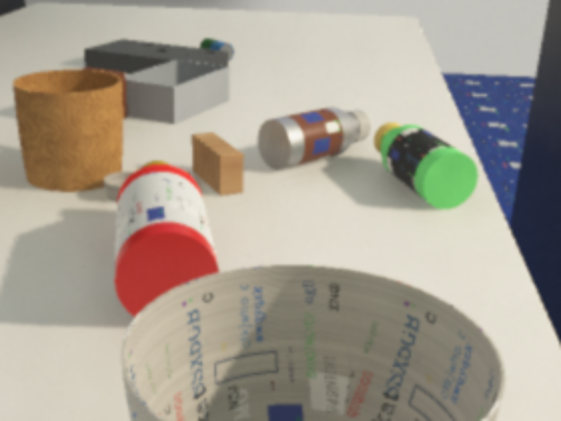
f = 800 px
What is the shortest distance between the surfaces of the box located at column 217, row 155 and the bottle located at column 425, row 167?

12.3 centimetres

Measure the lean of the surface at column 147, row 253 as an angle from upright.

0 deg

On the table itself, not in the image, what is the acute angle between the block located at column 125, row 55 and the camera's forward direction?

66 deg

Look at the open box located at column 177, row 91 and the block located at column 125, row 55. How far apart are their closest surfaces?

5.5 centimetres

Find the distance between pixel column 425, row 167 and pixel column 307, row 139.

11.9 centimetres

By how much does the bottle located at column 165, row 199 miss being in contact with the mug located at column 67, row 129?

6.8 centimetres

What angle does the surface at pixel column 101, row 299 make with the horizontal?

0 deg

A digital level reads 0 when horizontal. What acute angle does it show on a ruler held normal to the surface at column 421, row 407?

13 deg

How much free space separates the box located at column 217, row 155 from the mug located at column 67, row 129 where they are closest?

5.7 centimetres

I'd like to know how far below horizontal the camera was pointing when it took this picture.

22 deg

